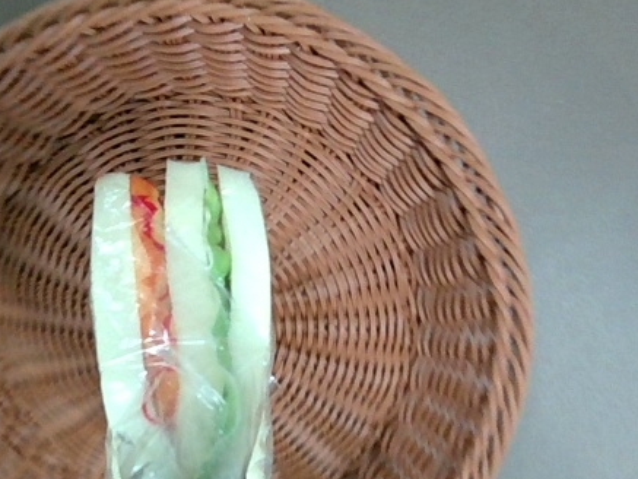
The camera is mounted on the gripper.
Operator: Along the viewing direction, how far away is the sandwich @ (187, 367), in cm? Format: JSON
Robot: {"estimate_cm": 14.7}
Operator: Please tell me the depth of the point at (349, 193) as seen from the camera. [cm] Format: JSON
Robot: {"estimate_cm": 26.8}
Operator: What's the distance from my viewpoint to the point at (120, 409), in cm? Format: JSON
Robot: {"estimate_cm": 14.1}
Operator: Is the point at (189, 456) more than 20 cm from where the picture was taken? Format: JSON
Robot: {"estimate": false}
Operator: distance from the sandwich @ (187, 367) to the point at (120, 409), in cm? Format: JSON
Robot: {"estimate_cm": 2.0}
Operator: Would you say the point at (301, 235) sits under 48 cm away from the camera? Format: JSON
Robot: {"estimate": true}
